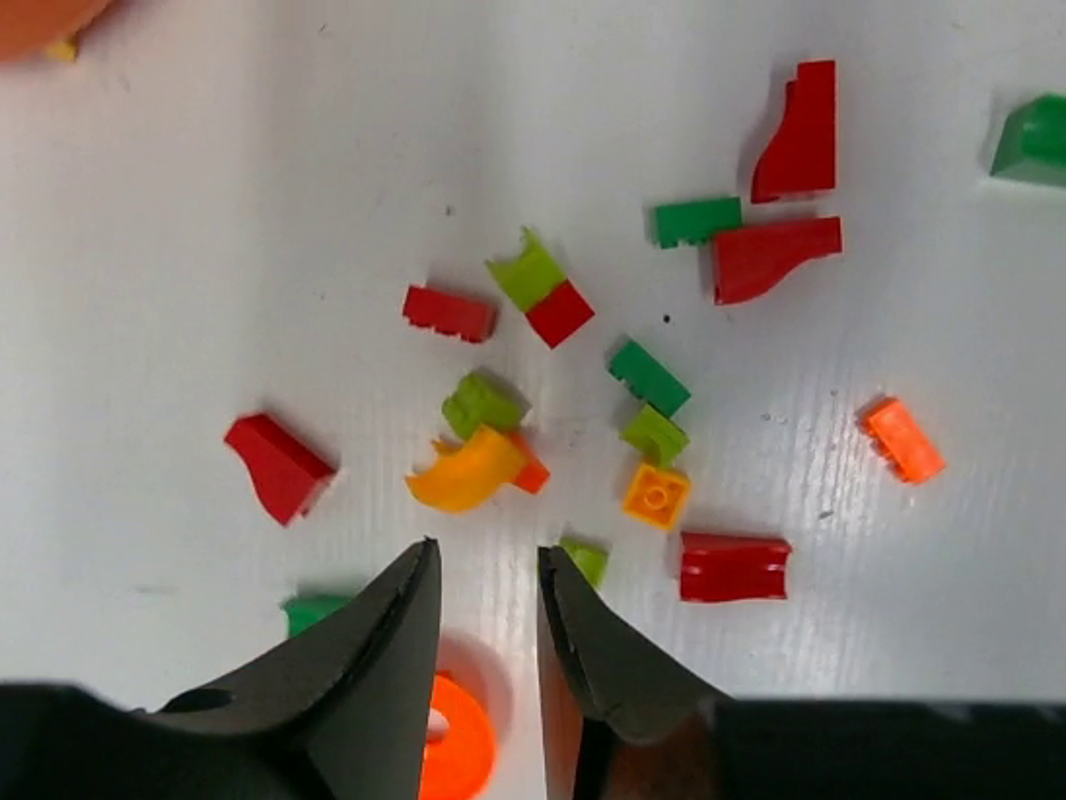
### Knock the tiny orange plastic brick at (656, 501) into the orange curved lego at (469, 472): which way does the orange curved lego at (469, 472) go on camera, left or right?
left

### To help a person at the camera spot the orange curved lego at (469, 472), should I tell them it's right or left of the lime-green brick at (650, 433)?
left

